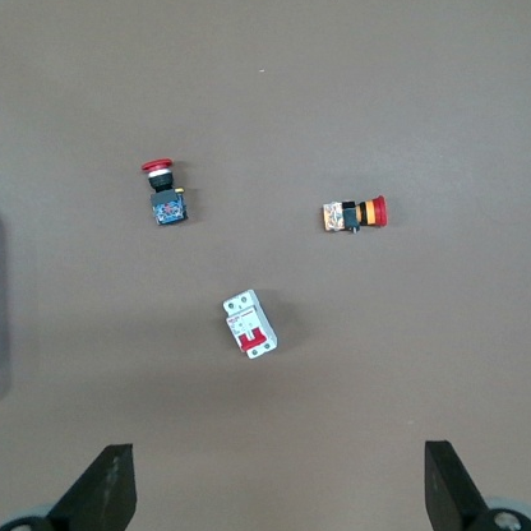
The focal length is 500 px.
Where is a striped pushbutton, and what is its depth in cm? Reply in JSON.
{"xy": [356, 215], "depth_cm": 60.8}
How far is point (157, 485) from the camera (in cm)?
66.5
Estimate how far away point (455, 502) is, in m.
0.116
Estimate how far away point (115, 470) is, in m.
0.134
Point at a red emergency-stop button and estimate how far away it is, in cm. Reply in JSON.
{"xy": [164, 192], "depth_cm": 60.4}
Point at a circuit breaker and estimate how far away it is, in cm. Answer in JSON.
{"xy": [249, 326], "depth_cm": 58.1}
